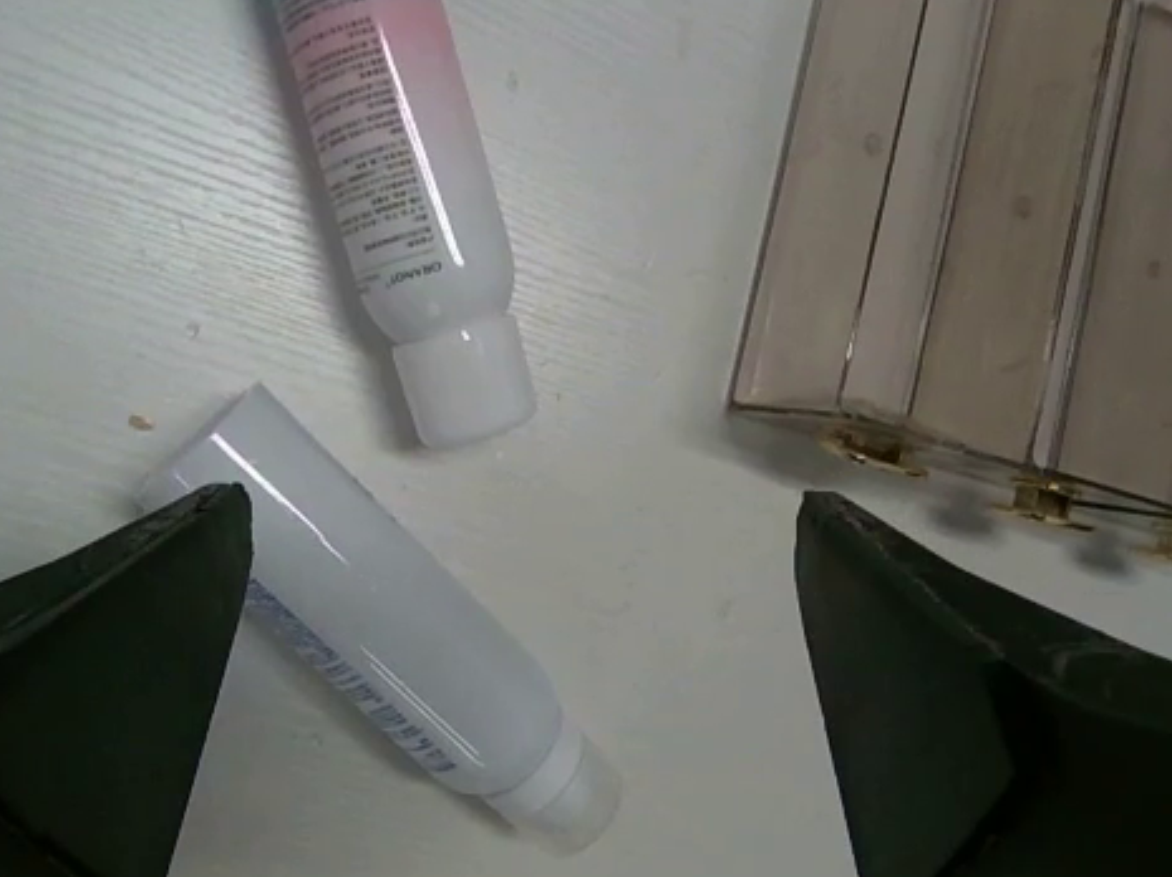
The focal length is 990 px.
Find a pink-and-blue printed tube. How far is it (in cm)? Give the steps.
Location: (384, 127)
Opposite edges: (318, 163), (475, 120)
Size in the image = √((475 − 318)² + (163 − 120)²) = 163 px
Physical size ≈ 4.4 cm
Depth = focal length × physical size / size in the image = 990 × 4.4 / 163 = 26.7 cm
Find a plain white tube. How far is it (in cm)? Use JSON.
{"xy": [384, 631], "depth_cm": 26.1}
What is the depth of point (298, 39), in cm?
25.7
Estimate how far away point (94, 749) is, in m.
0.102
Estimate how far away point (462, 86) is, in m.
0.269
